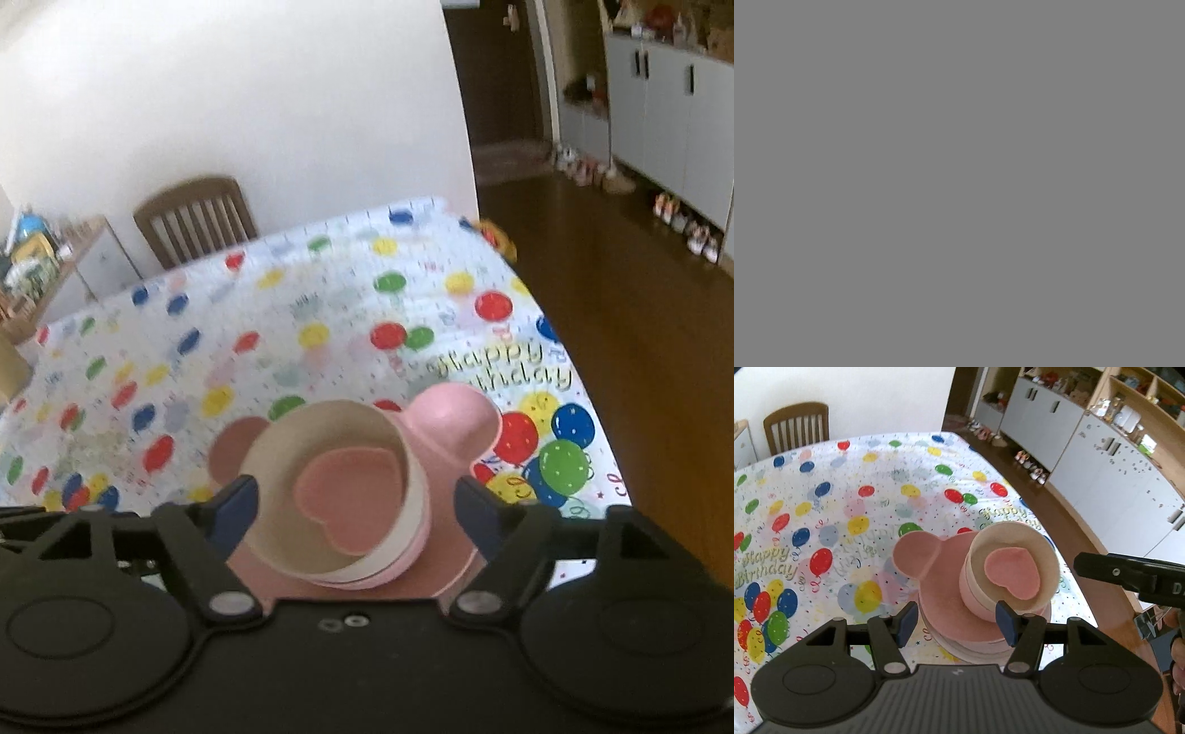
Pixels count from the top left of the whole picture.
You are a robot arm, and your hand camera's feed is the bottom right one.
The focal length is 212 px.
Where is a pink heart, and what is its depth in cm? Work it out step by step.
Pixel: (1013, 575)
Edges: (989, 553), (1040, 585)
Size in pixels = √((1040 − 989)² + (585 − 553)²) = 60 px
True size ≈ 7.7 cm
Distance from the camera = focal length × true size / size in pixels = 212 × 7.7 / 60 = 27.2 cm
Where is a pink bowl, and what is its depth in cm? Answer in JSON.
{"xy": [970, 593], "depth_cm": 24.7}
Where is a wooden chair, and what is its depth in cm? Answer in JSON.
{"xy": [797, 428], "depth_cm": 77.7}
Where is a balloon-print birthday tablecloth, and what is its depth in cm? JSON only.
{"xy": [833, 508], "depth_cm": 36.1}
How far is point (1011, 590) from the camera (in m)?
0.250
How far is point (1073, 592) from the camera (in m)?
0.375
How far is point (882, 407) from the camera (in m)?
0.985
